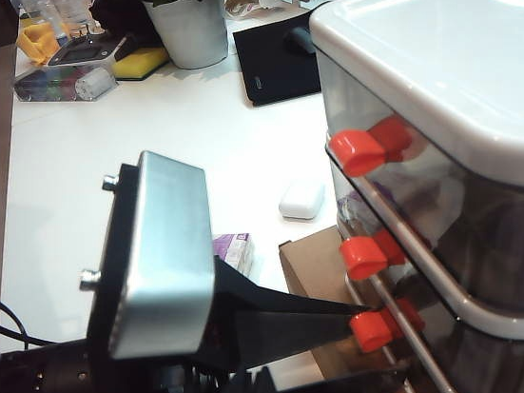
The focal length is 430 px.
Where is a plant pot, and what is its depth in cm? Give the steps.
Location: (189, 26)
Opposite edges: (161, 36), (226, 28)
Size in the image = sqrt((226 - 161)^2 + (36 - 28)^2) = 65 px
Actual size ≈ 12.9 cm
Distance from the camera = focal length * actual size / size in the image = 430 * 12.9 / 65 = 85.3 cm
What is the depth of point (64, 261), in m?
0.475
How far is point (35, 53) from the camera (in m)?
1.068
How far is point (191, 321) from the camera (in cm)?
11.6
